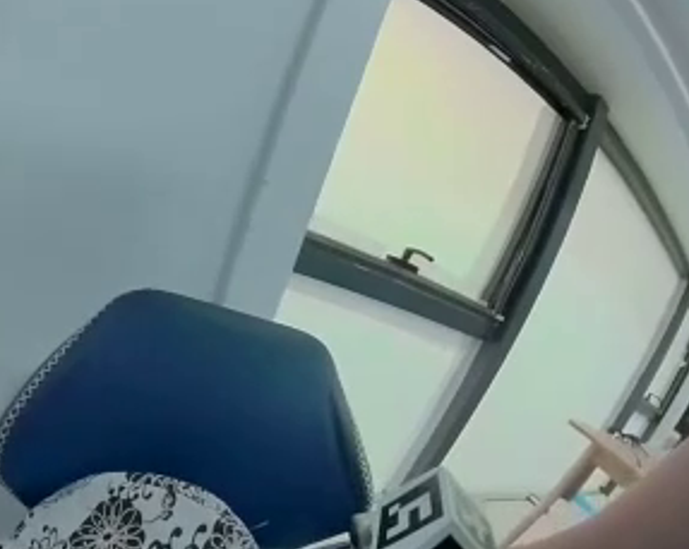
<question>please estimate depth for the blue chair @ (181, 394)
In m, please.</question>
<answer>0.35m</answer>
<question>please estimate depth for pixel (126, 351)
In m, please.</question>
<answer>0.34m</answer>
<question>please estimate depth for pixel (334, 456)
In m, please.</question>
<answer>0.42m</answer>
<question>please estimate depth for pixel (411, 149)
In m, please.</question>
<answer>1.03m</answer>
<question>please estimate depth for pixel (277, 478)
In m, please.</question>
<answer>0.39m</answer>
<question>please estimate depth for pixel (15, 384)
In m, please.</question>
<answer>0.43m</answer>
